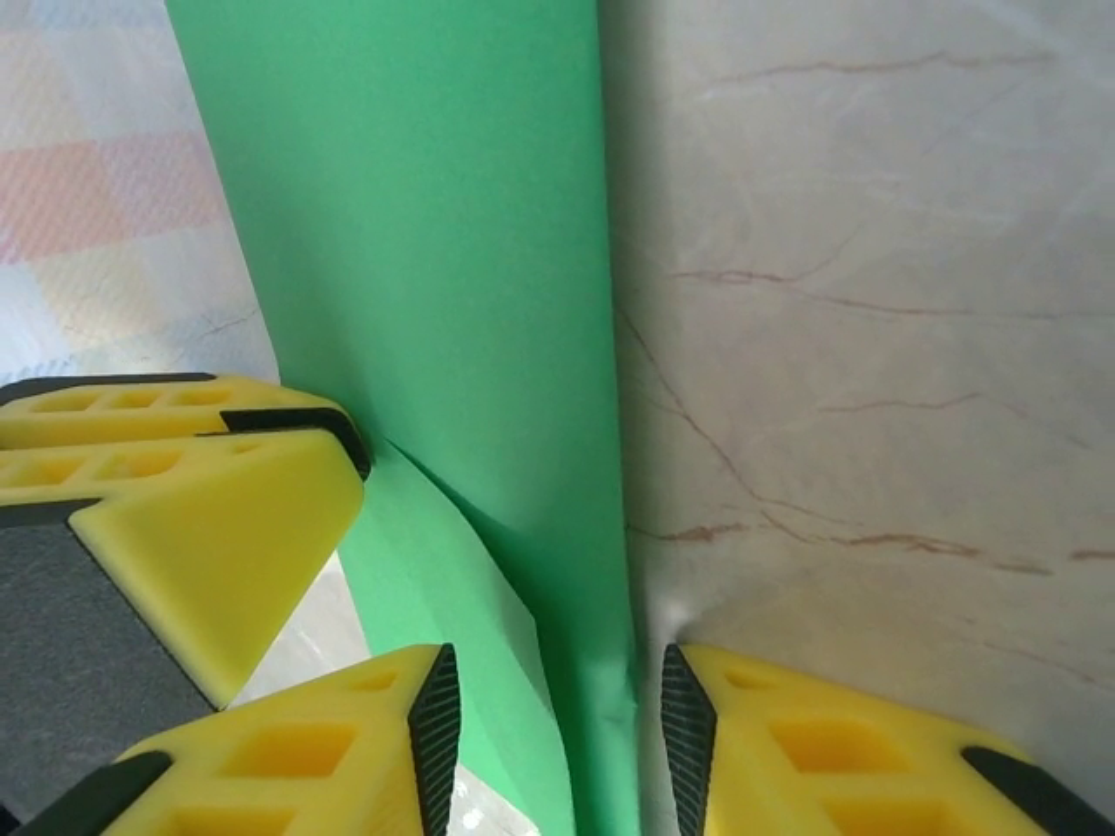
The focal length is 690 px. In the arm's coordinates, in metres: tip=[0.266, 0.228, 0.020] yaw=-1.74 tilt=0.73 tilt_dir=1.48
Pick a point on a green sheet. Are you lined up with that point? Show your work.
Green sheet: at (408, 148)
Going straight down, the gripper lands at: (598, 643)
Offset right in the picture ≈ -0.031 m
Offset up in the picture ≈ 0.064 m
Picture right, in the arm's axes = (cos(yaw), sin(yaw)) = (cos(-1.74), sin(-1.74)) = (-0.168, -0.986)
Picture up, in the arm's axes = (-sin(yaw), cos(yaw)) = (0.986, -0.168)
Move = offset right · picture right + offset up · picture up = -0.031 · (-0.168, -0.986) + 0.064 · (0.986, -0.168) = (0.068, 0.020) m
New position = tip + move = (0.266, 0.228) + (0.068, 0.020) = (0.334, 0.248) m
Distance to move = √(0.068² + 0.020²) = 0.071 m
Lined up (within 0.02 m)? 0.071 ≥ 0.02, so no
